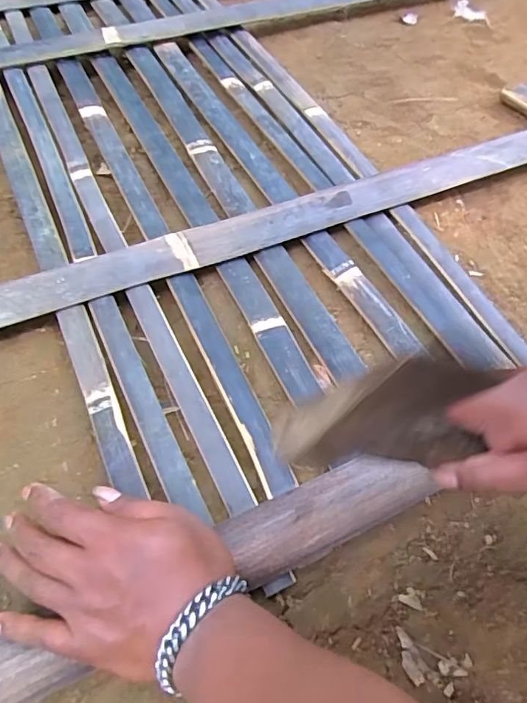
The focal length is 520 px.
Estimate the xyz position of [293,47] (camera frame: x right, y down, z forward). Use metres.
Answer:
(0.045, -0.463, 0.790)

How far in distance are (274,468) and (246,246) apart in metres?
0.230

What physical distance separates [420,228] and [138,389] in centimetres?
35.6

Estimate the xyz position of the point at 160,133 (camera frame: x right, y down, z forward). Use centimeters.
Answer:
(-12.7, -26.8, 63.9)

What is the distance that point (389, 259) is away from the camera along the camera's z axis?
55.5 centimetres

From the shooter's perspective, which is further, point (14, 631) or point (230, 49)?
point (230, 49)

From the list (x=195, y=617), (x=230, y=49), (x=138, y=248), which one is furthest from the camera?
(x=230, y=49)

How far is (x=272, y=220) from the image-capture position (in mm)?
549

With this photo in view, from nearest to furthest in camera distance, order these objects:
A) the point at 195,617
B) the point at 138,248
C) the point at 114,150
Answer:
the point at 195,617
the point at 138,248
the point at 114,150

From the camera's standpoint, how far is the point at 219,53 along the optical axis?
0.732 metres

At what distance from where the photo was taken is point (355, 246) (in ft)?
1.903

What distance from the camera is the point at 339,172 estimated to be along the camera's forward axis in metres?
0.622

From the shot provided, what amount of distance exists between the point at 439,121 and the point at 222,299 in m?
0.436

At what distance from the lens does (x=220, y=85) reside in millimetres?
707

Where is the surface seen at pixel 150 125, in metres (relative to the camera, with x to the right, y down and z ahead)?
(-0.140, -0.281, 0.644)

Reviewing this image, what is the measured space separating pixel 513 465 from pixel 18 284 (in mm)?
430

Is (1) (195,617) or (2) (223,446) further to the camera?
(2) (223,446)

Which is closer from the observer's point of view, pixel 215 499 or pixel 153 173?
pixel 215 499

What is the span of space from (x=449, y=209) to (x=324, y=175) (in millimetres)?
157

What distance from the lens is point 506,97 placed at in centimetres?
75.7

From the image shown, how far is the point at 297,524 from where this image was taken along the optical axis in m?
0.389

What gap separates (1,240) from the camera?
0.553 meters

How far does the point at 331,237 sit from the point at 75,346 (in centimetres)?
28.5
